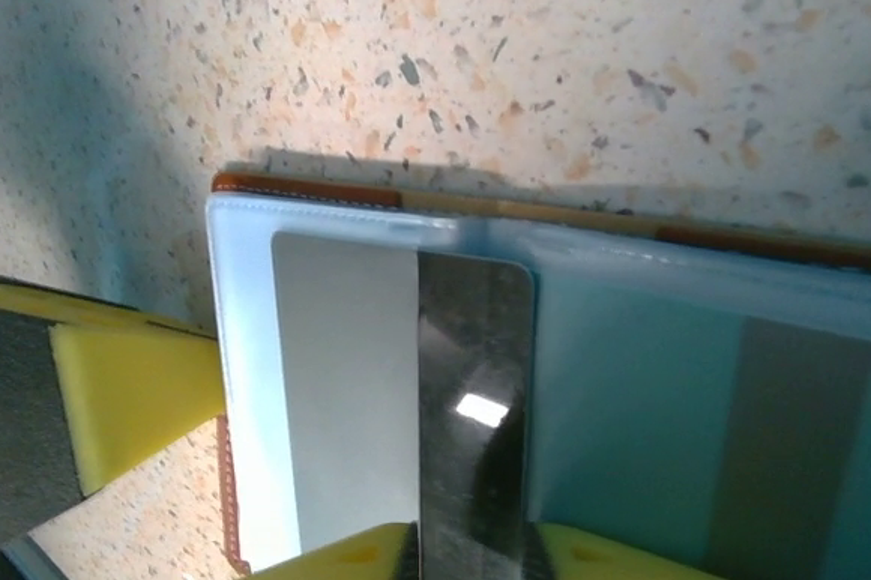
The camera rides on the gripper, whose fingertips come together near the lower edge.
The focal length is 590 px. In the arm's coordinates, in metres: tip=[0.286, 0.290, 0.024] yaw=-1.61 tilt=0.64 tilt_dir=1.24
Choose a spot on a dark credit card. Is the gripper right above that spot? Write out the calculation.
Dark credit card: at (475, 403)
Going straight down, the gripper lands at: (491, 535)
Error right in the picture ≈ -0.003 m
Error up in the picture ≈ 0.023 m
Picture right, in the arm's axes = (cos(yaw), sin(yaw)) = (cos(-1.61), sin(-1.61)) = (-0.039, -0.999)
Picture up, in the arm's axes = (-sin(yaw), cos(yaw)) = (0.999, -0.039)
Move = error right · picture right + error up · picture up = -0.003 · (-0.039, -0.999) + 0.023 · (0.999, -0.039) = (0.023, 0.002) m
Target = tip + move = (0.286, 0.290) + (0.023, 0.002) = (0.309, 0.292) m
Distance to move = √(0.023² + 0.002²) = 0.023 m
Lined up (within 0.02 m)? 0.023 ≥ 0.02, so no
